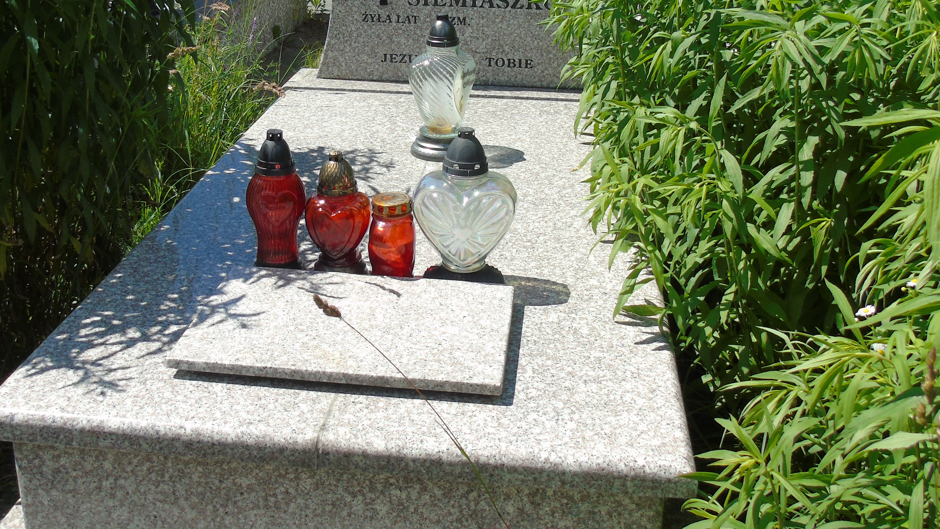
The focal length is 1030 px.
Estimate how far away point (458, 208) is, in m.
1.717
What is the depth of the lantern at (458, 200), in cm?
177.3
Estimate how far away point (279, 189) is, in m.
1.756
